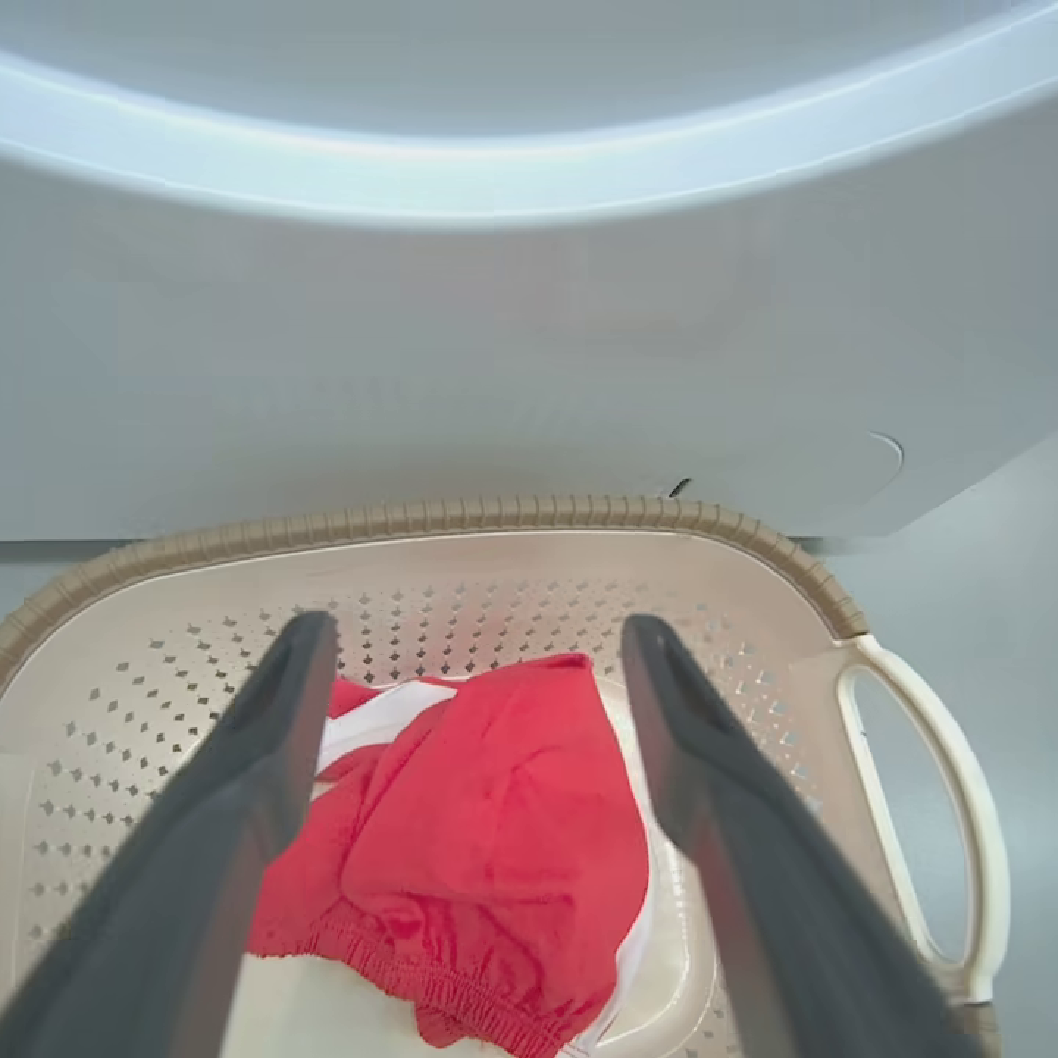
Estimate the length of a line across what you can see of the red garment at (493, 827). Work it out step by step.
True size ~ 12.1 cm
Edge pixels: (406, 998), (581, 656)
Size in pixels = sqrt((581 - 406)**2 + (998 - 656)**2) = 384 px
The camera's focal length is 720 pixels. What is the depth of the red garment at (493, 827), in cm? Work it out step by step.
Distance from the camera = focal length * true size / size in pixels = 720 * 12.1 / 384 = 22.7 cm
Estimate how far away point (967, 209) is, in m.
0.177
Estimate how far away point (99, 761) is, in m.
0.252
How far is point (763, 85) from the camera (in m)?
0.152
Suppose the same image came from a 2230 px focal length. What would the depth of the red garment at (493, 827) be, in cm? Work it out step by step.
Distance from the camera = focal length * true size / size in pixels = 2230 * 12.1 / 384 = 70.3 cm
